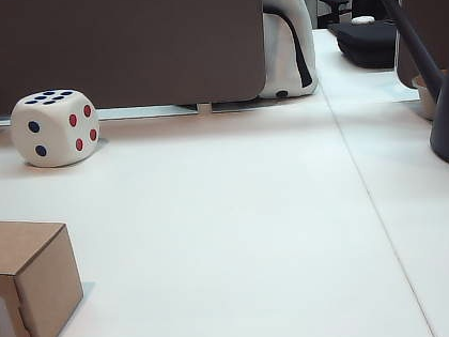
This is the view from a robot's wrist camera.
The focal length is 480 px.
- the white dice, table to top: 3.2 inches
